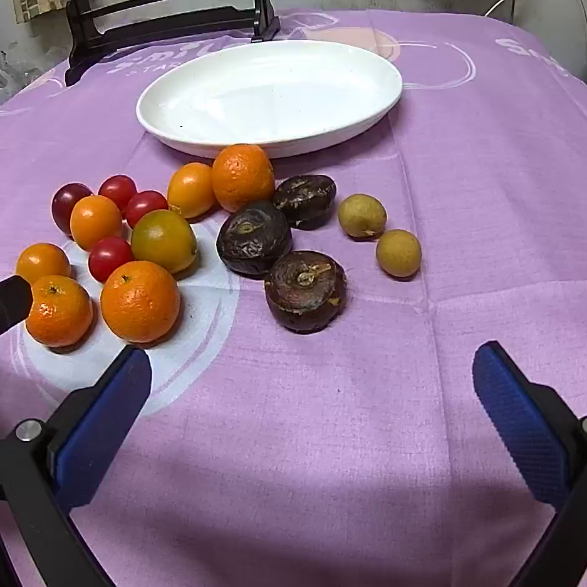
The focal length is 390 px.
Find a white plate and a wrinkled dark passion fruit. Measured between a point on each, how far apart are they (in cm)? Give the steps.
White plate: pixel (293, 98), depth ≈ 37.3 cm
Wrinkled dark passion fruit: pixel (255, 236), depth ≈ 21.2 cm
Difference in the image plane ≈ 14.1 cm
Depth difference = 37.3 - 21.2 = 16.1 cm
Total distance = √(difference in the image plane² + depth difference²) = √(14.1² + 16.1²) = 21.4 cm
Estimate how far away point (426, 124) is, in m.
0.33
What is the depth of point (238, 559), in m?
0.11
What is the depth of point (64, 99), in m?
0.45
